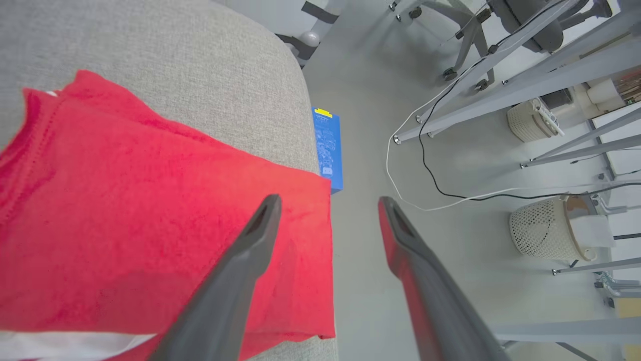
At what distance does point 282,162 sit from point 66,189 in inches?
6.49

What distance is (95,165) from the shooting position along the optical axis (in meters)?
0.159

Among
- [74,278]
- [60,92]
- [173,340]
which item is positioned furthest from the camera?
[60,92]

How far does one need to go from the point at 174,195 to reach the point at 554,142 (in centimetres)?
254.4

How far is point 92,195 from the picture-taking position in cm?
15.4

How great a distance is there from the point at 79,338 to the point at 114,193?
0.281ft

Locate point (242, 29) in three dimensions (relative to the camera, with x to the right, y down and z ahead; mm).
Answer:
(-93, -183, 296)

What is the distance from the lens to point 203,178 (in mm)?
197

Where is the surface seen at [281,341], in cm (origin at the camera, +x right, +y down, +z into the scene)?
(-3.2, 13.4, 20.2)

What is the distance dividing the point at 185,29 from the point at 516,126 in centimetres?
194.5

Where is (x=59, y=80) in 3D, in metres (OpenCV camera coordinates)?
(-0.184, -0.070, 0.164)

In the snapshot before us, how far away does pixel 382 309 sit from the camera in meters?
0.708

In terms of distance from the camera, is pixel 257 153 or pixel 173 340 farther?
pixel 257 153

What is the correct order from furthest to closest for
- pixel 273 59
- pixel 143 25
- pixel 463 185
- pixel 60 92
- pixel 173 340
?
pixel 463 185 > pixel 273 59 > pixel 143 25 > pixel 60 92 > pixel 173 340

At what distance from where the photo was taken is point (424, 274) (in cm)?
7.2

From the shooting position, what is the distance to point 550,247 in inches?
43.81

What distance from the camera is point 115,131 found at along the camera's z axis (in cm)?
17.0

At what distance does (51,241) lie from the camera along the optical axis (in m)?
0.136

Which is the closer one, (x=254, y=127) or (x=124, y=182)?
(x=124, y=182)

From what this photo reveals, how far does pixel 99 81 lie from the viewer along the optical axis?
6.84 inches

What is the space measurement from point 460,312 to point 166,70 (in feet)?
0.865

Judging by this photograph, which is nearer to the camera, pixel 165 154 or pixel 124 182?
pixel 124 182

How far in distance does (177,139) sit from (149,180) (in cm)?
3.9
